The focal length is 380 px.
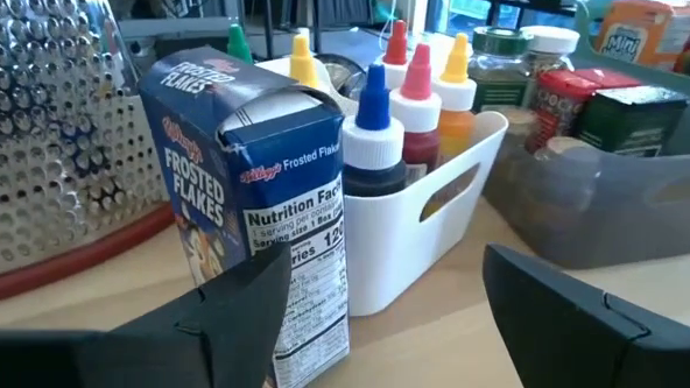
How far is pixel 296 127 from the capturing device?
103 millimetres

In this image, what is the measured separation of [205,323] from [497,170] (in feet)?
0.850

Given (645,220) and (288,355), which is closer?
(288,355)

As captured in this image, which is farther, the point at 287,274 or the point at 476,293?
the point at 476,293

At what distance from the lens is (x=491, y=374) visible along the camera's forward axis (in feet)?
0.569

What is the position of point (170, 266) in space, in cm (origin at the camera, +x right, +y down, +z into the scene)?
(-10.5, 4.3, 22.8)

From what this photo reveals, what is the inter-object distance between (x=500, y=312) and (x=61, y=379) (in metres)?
0.088

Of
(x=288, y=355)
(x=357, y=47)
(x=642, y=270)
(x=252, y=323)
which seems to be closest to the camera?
(x=252, y=323)

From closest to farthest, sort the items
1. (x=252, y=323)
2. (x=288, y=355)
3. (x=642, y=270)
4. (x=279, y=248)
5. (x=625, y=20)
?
(x=252, y=323)
(x=279, y=248)
(x=288, y=355)
(x=642, y=270)
(x=625, y=20)

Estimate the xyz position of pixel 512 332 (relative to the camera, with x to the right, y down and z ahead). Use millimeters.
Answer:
(40, 33, 89)

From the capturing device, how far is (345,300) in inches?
5.94

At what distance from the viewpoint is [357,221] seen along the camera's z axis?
0.153 metres

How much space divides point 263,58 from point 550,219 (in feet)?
10.936

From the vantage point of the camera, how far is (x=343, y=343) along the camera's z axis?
0.164 metres

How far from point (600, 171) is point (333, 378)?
16.6 centimetres

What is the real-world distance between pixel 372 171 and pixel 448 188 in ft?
0.197

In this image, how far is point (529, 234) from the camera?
247 mm

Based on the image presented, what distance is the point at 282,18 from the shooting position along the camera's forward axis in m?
3.361

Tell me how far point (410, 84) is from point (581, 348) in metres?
0.144

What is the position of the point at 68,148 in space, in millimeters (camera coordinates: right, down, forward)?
(-154, -25, 210)

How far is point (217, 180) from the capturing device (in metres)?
0.106

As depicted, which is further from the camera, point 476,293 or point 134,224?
point 134,224

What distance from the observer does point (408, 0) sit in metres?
4.747
